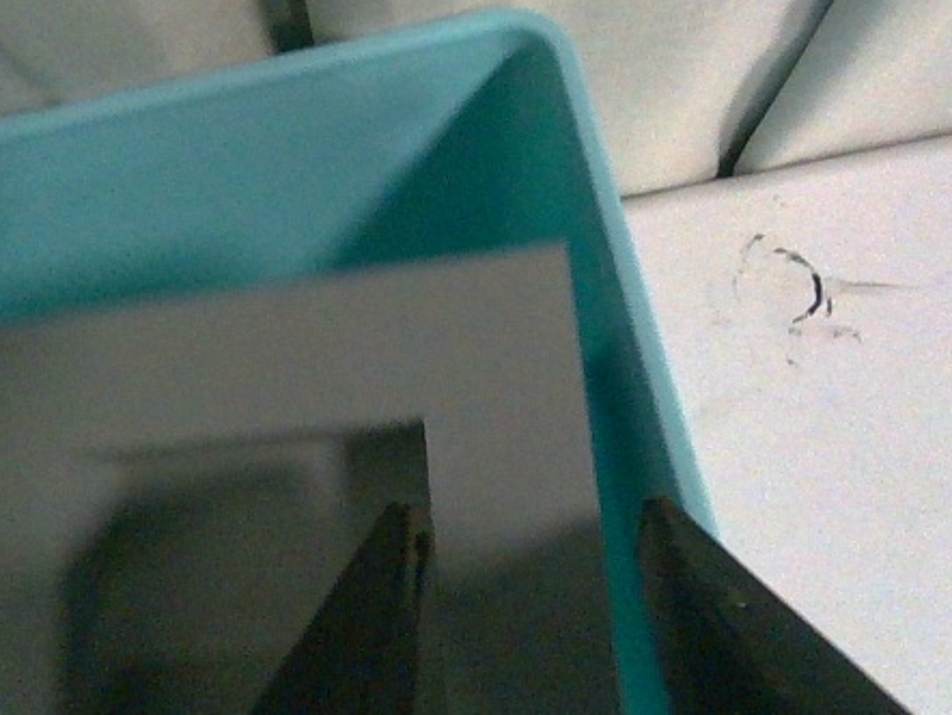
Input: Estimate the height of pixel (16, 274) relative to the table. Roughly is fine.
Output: Roughly 0.06m
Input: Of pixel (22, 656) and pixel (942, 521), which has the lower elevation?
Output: Pixel (942, 521)
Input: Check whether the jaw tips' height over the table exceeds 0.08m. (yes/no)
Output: Yes
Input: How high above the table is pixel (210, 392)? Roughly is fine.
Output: Roughly 0.14m
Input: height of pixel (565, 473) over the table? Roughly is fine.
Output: Roughly 0.13m
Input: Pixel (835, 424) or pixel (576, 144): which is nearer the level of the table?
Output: Pixel (835, 424)
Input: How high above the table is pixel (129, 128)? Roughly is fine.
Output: Roughly 0.10m
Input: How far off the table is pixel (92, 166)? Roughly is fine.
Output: Roughly 0.10m
